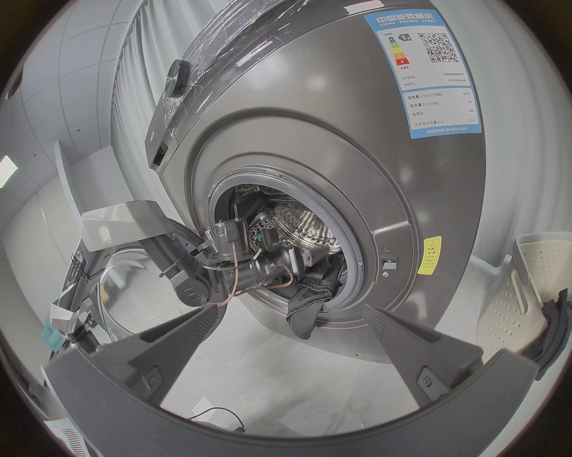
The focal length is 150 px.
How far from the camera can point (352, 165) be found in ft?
0.433

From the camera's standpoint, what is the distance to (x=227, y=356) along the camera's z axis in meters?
0.551

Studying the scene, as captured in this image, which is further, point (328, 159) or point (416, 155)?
point (328, 159)

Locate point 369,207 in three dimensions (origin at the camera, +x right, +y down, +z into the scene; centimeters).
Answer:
(8.6, -2.1, 14.8)

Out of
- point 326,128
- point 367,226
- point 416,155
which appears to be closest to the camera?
point 416,155

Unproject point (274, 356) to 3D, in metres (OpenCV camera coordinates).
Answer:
(-0.048, 0.513, 0.506)

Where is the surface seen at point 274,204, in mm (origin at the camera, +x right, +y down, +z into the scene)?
(-48, -95, 620)

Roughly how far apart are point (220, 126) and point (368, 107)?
173 mm

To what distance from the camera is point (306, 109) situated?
0.117 metres

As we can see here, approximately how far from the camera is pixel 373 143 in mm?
109

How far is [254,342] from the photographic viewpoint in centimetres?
58.9

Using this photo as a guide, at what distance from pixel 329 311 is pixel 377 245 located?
0.652ft

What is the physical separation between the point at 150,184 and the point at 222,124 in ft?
7.091

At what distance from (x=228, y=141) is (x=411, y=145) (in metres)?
0.206

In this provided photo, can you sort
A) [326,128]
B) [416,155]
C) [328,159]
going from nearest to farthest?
[416,155], [326,128], [328,159]

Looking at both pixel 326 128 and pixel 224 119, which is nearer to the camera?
pixel 326 128

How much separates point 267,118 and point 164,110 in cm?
22.9

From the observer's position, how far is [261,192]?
59.9cm

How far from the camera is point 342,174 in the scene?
144 mm

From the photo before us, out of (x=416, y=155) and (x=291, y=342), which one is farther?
(x=291, y=342)

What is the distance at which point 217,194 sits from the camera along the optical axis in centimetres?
25.2

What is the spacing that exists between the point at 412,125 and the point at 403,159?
2.9 centimetres

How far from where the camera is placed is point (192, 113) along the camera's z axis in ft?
0.551
